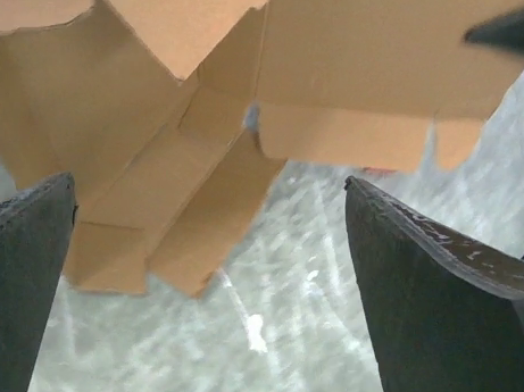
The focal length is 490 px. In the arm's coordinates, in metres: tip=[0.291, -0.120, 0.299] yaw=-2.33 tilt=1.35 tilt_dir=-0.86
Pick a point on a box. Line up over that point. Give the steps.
Box: pixel (164, 0)
Spot straight below the gripper: (73, 291)
Offset right in the image ≈ -0.014 m (measured in the arm's xy plane; from this camera angle, the point appears right of the landing spot)
Offset up in the image ≈ 0.080 m
Image right, in the arm's axes = (cos(yaw), sin(yaw)) = (cos(-2.33), sin(-2.33)) = (-0.688, -0.725)
Image up, in the arm's axes = (-sin(yaw), cos(yaw)) = (0.725, -0.688)
Move = offset right × image right + offset up × image up = -0.014 × (-0.688, -0.725) + 0.080 × (0.725, -0.688) = (0.068, -0.045) m
Goal = tip + move = (0.291, -0.120) + (0.068, -0.045) = (0.359, -0.165) m
Distance to move = √(0.068² + (-0.045)²) = 0.082 m
Lined up already (within 0.02 m)? 0.082 ≥ 0.02, so no
